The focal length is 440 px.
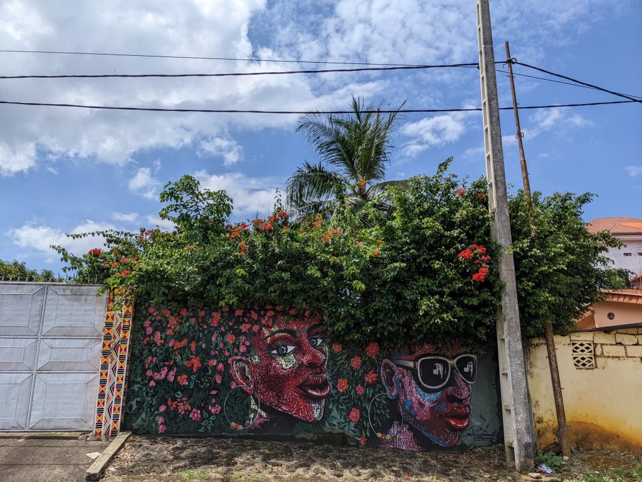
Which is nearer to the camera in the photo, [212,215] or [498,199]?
[498,199]

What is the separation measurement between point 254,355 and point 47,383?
3299 mm

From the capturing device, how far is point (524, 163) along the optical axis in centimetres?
862

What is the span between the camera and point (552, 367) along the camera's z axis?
7.12m

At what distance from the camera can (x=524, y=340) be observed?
288 inches

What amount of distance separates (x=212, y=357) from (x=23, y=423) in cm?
304

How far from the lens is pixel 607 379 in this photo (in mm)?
7387

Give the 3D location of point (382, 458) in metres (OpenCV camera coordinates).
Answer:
(0.95, 3.33, 6.81)

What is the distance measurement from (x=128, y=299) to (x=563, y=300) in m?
7.02

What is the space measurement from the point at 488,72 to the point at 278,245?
14.8ft

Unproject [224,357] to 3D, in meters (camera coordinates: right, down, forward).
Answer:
(-1.59, 1.92, 7.32)

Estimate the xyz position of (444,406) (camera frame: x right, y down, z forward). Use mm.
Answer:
(2026, 2717, 7312)

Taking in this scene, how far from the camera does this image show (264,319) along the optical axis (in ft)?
24.6

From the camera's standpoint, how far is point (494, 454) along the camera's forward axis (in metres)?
6.98

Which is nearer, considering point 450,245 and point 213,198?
point 450,245

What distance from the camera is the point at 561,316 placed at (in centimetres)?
723

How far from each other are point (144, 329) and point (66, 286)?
1506mm

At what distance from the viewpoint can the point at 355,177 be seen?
44.7 ft

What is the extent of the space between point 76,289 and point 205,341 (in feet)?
7.67

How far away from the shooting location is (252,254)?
729cm
